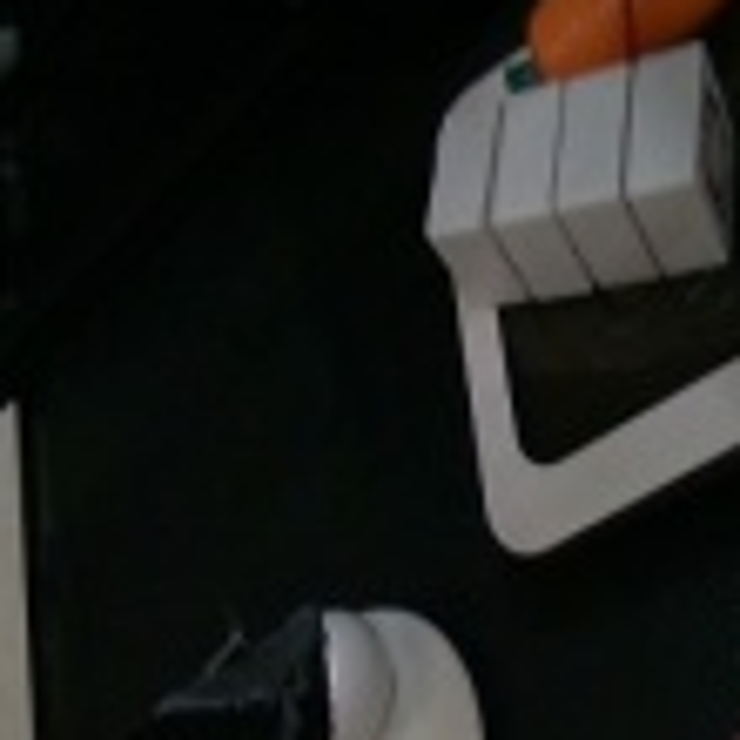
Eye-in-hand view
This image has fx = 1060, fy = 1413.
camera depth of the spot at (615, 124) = 32.3 centimeters
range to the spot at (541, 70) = 37.1 centimeters
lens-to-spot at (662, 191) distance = 30.5 centimeters
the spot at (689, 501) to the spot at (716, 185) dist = 7.8 centimeters
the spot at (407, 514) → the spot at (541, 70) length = 13.4 centimeters
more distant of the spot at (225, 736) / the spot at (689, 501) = the spot at (689, 501)
